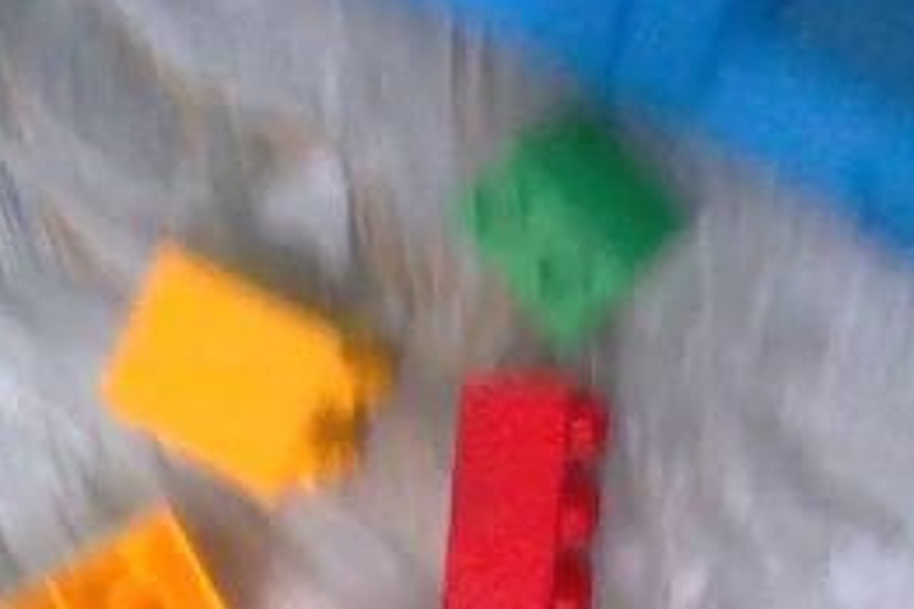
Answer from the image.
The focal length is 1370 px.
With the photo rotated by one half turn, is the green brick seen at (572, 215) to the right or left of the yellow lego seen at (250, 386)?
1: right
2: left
2
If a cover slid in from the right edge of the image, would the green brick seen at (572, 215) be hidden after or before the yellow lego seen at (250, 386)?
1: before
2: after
1
